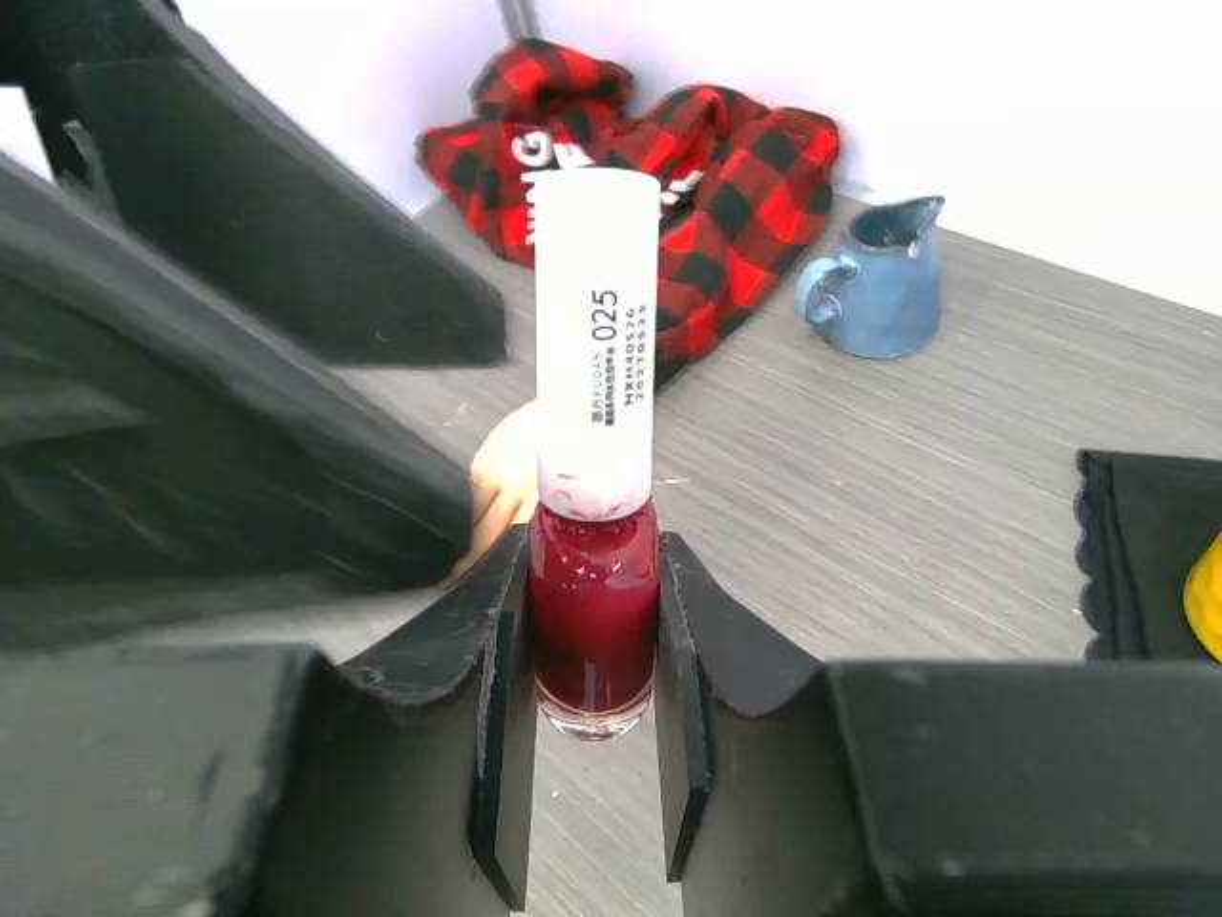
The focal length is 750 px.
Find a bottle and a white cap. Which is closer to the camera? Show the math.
Bottle: pixel (592, 587), depth: about 10.2 cm
White cap: pixel (596, 214), depth: about 8.2 cm
Depths: 8.2 < 10.2
Closer: white cap
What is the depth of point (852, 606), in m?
0.444
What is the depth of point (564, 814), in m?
0.406
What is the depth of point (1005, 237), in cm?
60.3
